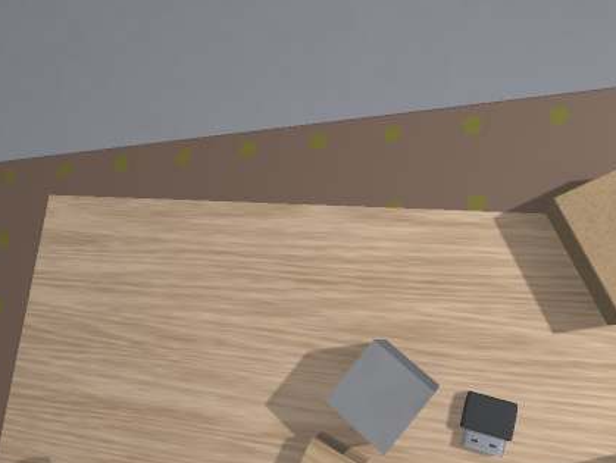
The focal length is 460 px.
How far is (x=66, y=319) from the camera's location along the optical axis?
414 mm

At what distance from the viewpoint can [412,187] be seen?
342 mm

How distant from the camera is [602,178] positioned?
0.268m

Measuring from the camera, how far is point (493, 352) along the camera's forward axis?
296 millimetres

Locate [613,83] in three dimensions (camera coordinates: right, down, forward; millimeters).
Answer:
(630, -306, 917)

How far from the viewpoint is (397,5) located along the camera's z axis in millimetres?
1122

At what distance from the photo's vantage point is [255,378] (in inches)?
13.67

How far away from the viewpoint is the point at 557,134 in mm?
316

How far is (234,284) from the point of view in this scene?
1.216ft

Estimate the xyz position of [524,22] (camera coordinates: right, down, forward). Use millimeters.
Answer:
(477, -457, 1010)
